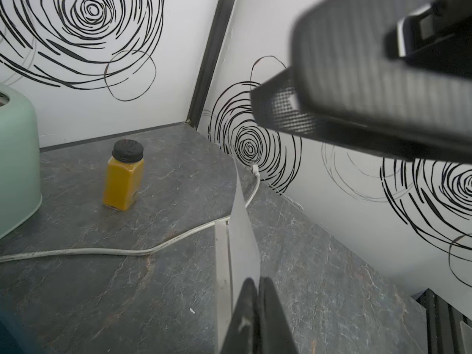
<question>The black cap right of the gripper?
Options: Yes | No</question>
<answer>No</answer>
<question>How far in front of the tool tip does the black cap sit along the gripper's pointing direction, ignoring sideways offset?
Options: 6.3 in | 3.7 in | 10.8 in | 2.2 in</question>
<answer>10.8 in</answer>
